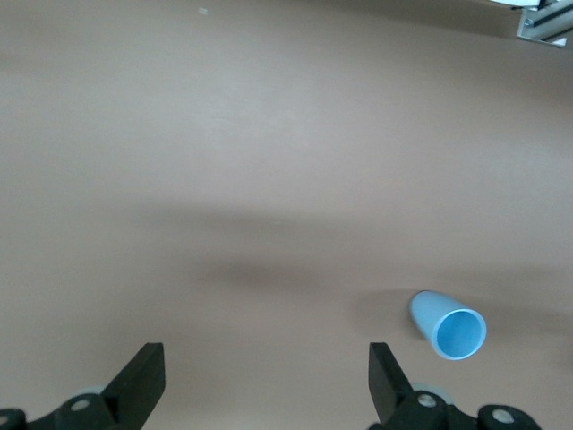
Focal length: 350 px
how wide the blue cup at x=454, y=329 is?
about 7.6 centimetres

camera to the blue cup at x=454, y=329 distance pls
about 54.6 centimetres

